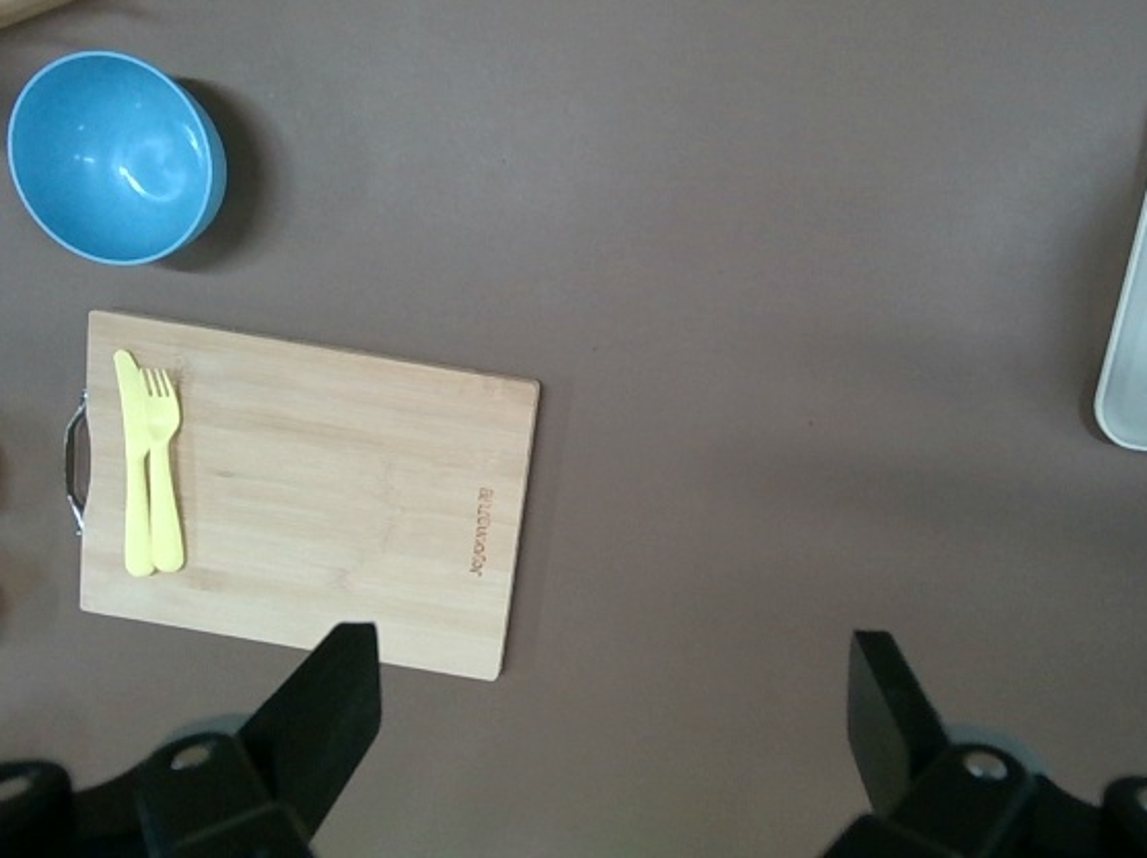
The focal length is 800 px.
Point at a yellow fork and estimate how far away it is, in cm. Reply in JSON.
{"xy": [161, 404], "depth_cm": 57.9}
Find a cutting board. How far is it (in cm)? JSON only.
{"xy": [351, 482], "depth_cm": 59.2}
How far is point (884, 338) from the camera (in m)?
0.581
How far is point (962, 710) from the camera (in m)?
0.628
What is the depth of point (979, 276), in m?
0.573
